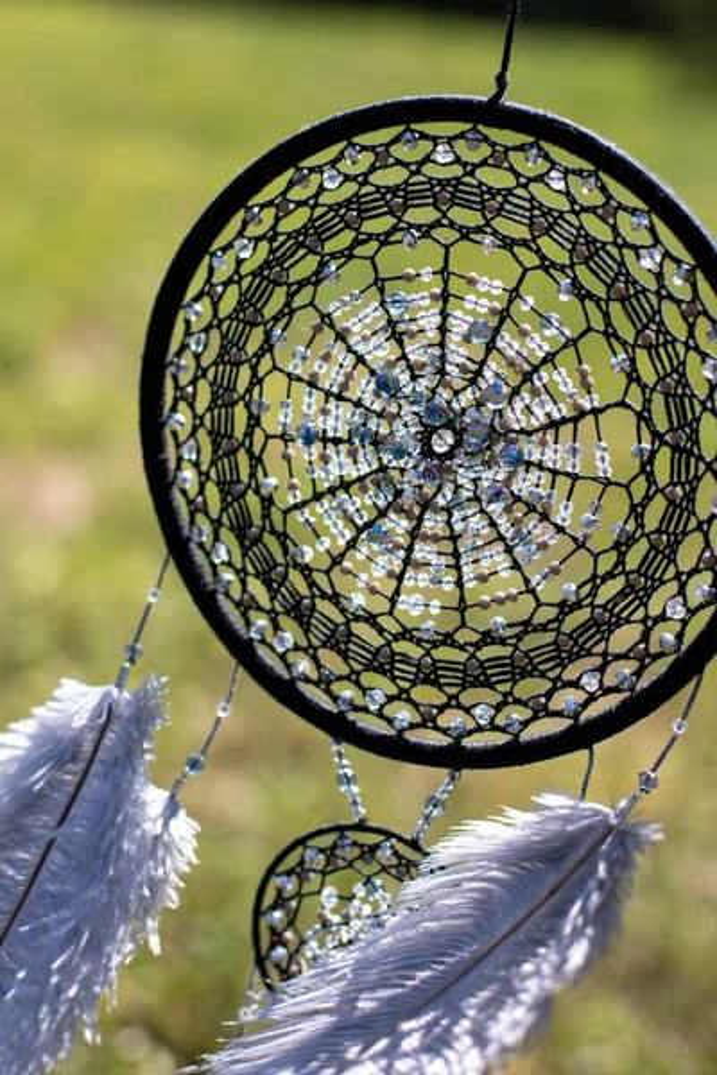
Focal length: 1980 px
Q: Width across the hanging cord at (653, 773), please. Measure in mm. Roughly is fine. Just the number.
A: 2
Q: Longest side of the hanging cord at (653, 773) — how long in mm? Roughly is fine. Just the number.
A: 46
